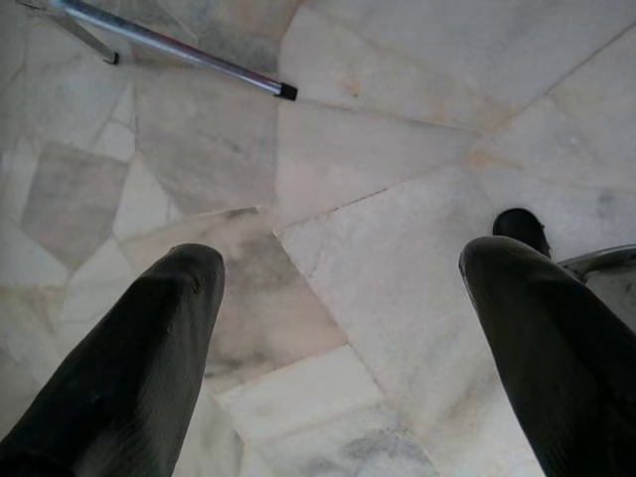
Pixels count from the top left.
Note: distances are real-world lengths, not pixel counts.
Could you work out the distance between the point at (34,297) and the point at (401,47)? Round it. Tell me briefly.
Estimated: 95 cm.
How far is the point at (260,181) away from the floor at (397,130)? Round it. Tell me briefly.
About 25 cm.
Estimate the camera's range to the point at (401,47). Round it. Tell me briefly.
Close to 62 cm.
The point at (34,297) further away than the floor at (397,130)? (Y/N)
Y.
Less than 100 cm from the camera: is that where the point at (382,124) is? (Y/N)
Y.
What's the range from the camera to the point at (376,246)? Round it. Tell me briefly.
Around 66 cm.
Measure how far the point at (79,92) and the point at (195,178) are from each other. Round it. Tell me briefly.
It comes to 34 cm.
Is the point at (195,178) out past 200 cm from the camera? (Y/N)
N.
